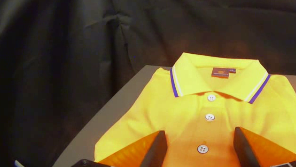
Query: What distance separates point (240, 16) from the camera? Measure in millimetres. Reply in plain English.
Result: Looking through the camera, point (240, 16) is about 465 millimetres away.
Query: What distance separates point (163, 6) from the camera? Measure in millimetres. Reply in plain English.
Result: Looking through the camera, point (163, 6) is about 616 millimetres away.
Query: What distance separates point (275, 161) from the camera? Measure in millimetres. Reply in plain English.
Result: Looking through the camera, point (275, 161) is about 60 millimetres away.
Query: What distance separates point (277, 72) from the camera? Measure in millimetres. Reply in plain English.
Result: Looking through the camera, point (277, 72) is about 519 millimetres away.
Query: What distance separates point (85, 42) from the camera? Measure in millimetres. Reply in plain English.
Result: Looking through the camera, point (85, 42) is about 598 millimetres away.
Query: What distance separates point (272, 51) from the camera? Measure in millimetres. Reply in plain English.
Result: Looking through the camera, point (272, 51) is about 475 millimetres away.
